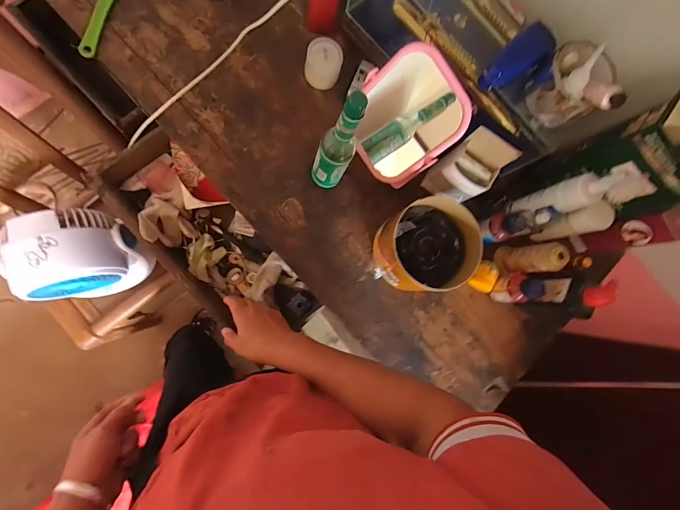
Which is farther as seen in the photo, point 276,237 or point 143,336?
point 143,336

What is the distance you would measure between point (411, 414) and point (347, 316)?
0.750 ft

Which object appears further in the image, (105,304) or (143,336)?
(143,336)

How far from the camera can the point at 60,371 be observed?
4.166 feet

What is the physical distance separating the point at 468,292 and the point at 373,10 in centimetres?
51.9

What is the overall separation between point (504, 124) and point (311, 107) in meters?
0.320

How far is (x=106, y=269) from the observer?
0.700m

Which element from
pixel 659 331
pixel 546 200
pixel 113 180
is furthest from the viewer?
pixel 659 331

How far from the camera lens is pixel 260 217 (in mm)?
556

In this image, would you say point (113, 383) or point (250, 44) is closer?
point (250, 44)

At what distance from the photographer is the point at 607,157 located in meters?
0.470

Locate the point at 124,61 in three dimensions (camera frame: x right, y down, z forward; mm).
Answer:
(-346, -310, 540)

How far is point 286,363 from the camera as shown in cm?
44.3

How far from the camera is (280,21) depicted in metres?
0.576

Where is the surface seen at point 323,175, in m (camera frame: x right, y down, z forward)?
(-0.026, -0.122, 0.512)

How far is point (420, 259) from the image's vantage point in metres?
0.540

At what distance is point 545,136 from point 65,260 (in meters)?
0.841

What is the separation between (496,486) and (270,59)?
64.6cm

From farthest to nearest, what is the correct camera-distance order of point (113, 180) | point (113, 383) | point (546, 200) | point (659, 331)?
point (113, 383)
point (659, 331)
point (113, 180)
point (546, 200)

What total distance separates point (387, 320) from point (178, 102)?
0.496 meters

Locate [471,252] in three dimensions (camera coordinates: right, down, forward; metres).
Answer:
(0.199, -0.004, 0.510)

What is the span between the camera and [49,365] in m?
1.253

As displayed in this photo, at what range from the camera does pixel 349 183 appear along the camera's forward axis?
0.576 metres
